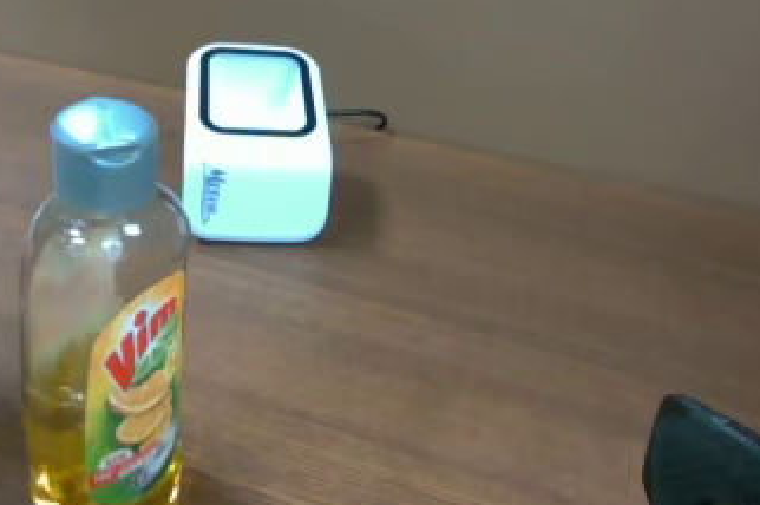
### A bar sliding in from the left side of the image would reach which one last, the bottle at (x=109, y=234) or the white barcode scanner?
the white barcode scanner

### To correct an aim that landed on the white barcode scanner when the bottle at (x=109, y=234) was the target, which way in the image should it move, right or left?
left

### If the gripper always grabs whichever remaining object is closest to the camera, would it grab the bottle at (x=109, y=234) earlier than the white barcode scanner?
yes

